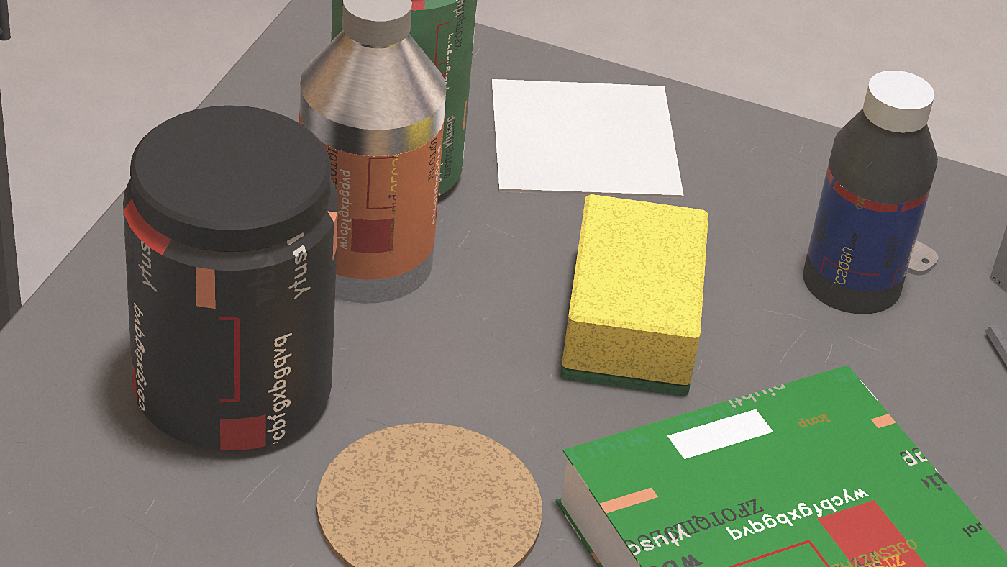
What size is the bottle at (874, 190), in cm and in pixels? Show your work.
Real size ≈ 12.2 cm
Edge pixels: (842, 311), (907, 72)
Size in pixels = √((907 − 842)² + (311 − 72)²) = 248 px
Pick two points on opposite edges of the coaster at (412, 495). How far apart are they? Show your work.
Real size ≈ 9.5 cm
Edge pixels: (317, 495), (539, 495)
Size in pixels = 539 − 317 = 222 px
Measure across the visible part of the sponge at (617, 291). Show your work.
Real size ≈ 5.9 cm
Edge pixels: (572, 285), (702, 304)
Size in pixels = √((702 − 572)² + (304 − 285)²) = 131 px
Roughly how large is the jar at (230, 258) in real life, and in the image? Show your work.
Real size ≈ 14.7 cm
Edge pixels: (230, 106), (230, 450)
Size in pixels = 450 − 106 = 344 px
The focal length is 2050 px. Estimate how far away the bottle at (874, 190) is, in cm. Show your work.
Depth = focal length × real size / size in pixels = 2050 × 12.2 / 248 = 100.8 cm
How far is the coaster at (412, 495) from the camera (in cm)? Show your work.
Depth = focal length × real size / size in pixels = 2050 × 9.5 / 222 = 87.7 cm
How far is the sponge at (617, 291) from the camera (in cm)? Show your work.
Depth = focal length × real size / size in pixels = 2050 × 5.9 / 131 = 92.3 cm
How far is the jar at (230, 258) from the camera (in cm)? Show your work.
Depth = focal length × real size / size in pixels = 2050 × 14.7 / 344 = 87.6 cm
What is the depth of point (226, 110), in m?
0.85
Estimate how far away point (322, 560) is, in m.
0.84
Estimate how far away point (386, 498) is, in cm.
86.7
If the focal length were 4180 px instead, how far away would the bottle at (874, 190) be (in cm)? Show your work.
Depth = focal length × real size / size in pixels = 4180 × 12.2 / 248 = 205.6 cm
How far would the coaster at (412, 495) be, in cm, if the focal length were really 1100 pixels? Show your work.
Depth = focal length × real size / size in pixels = 1100 × 9.5 / 222 = 47.1 cm
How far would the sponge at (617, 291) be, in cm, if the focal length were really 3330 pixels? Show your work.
Depth = focal length × real size / size in pixels = 3330 × 5.9 / 131 = 150.0 cm
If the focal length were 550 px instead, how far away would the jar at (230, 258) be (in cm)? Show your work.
Depth = focal length × real size / size in pixels = 550 × 14.7 / 344 = 23.5 cm
